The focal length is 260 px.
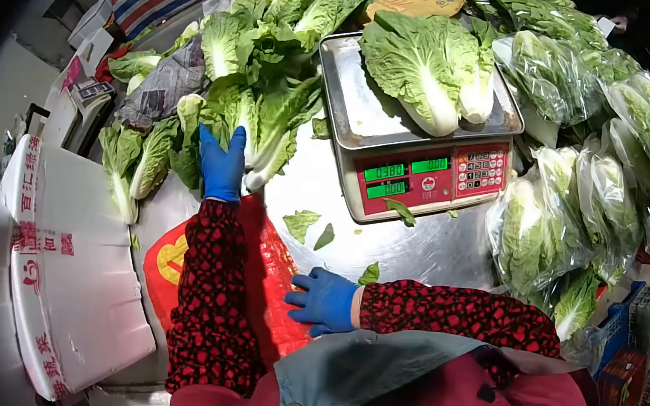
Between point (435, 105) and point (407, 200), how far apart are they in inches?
6.89

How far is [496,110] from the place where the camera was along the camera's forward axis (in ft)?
1.22

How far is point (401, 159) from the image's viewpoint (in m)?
0.40

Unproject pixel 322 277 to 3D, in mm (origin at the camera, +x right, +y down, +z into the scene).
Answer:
(-5, 119, 409)

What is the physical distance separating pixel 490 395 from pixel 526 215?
1.166 ft

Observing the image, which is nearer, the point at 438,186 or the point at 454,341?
the point at 454,341

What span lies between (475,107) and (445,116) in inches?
2.69

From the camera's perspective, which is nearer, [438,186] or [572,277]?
[438,186]

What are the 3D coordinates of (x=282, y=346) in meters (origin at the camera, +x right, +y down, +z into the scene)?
(-0.085, 0.260, 0.429)

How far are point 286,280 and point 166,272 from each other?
0.26m

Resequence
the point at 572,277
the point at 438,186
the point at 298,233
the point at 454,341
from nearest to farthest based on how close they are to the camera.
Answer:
the point at 454,341
the point at 438,186
the point at 298,233
the point at 572,277

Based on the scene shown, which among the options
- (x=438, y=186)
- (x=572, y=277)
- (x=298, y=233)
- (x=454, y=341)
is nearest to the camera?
(x=454, y=341)

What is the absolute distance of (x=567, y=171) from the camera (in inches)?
13.17

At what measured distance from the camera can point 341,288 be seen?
38.1cm

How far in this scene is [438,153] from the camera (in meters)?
0.39

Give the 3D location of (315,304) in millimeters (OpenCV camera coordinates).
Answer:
(-17, 156, 387)

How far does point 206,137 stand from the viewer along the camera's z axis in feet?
1.22

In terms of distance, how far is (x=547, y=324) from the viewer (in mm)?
187

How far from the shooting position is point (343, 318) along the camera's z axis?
35.5 centimetres

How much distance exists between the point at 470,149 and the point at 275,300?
0.44m

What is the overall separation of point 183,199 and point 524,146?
0.75 metres

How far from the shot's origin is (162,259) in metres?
0.47
